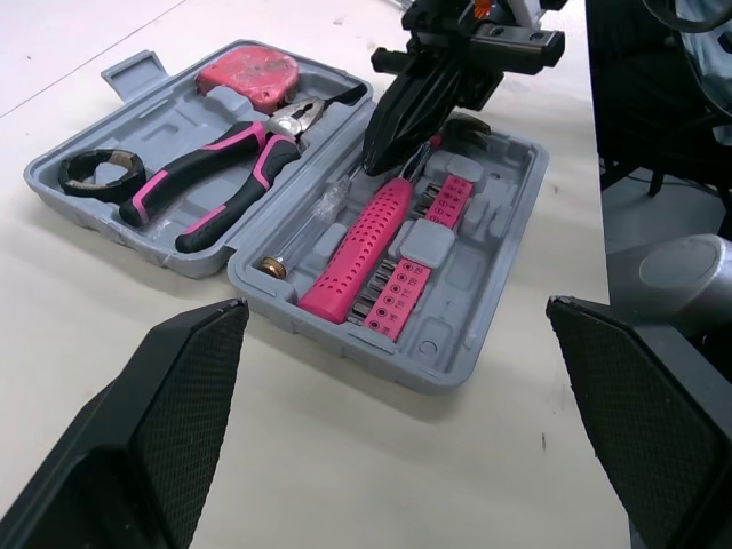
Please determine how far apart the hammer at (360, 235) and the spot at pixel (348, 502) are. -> 4.8 in
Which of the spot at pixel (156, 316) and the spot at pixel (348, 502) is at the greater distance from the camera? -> The spot at pixel (156, 316)
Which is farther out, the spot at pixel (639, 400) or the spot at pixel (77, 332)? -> The spot at pixel (77, 332)
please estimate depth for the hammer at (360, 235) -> 9.0 in
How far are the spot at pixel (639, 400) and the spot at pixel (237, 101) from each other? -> 11.5 in
